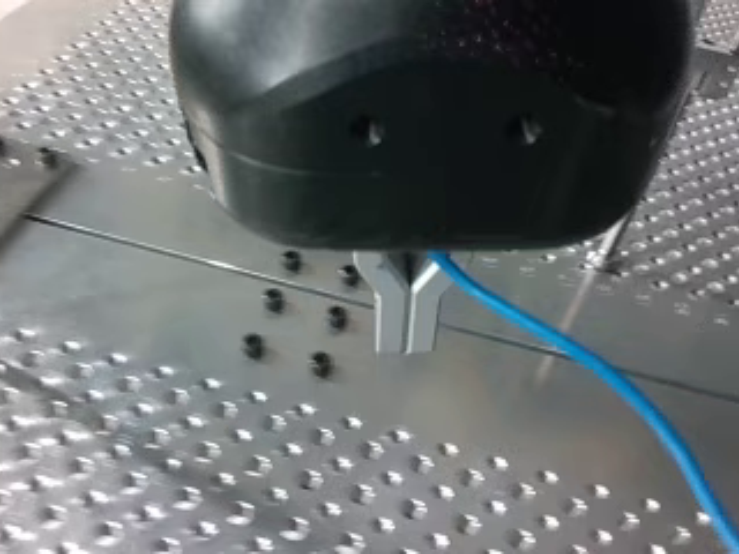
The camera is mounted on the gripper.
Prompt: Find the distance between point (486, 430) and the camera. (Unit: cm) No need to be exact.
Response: 29 cm.

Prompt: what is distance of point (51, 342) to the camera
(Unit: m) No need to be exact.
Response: 0.29 m.

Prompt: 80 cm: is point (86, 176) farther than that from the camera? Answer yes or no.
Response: No.

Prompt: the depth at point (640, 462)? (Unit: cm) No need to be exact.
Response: 29 cm.

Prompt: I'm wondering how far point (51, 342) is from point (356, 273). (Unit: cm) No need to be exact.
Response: 14 cm.

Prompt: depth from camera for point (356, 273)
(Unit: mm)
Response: 341 mm.

